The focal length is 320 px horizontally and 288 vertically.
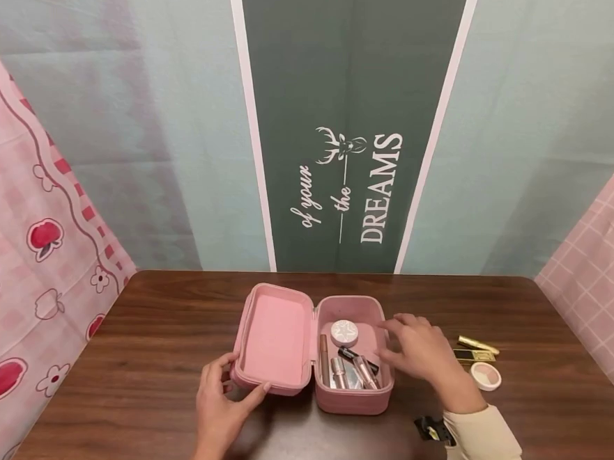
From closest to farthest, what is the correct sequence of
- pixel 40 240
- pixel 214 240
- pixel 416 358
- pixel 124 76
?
pixel 416 358, pixel 124 76, pixel 40 240, pixel 214 240

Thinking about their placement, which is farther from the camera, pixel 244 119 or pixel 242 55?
pixel 244 119

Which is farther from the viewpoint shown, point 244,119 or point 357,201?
point 357,201

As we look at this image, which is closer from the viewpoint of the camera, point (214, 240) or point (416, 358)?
point (416, 358)

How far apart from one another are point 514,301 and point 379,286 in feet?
1.015

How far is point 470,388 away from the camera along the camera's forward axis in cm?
39.0

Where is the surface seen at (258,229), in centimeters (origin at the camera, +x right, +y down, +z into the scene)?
(-10.8, -0.1, 71.9)

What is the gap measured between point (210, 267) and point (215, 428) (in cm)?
45.6

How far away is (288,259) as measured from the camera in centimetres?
78.9

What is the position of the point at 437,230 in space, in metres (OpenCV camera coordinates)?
(0.290, 0.002, 0.713)

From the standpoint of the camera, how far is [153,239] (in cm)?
73.9

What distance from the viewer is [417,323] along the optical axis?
48.9cm

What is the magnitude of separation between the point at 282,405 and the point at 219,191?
450 mm

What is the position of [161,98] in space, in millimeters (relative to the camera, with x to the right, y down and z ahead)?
(-231, -232, 507)

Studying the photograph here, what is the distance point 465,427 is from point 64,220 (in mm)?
697

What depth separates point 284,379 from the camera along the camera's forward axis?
21.56 inches

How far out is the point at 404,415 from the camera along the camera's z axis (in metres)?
0.530

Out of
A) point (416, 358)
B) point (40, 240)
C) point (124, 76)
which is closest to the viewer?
point (416, 358)

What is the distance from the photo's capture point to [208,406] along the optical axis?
1.360 ft

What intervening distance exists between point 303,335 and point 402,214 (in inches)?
13.30

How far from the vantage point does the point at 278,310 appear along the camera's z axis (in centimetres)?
62.1

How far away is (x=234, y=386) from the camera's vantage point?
1.613ft

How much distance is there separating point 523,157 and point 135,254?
33.60 inches
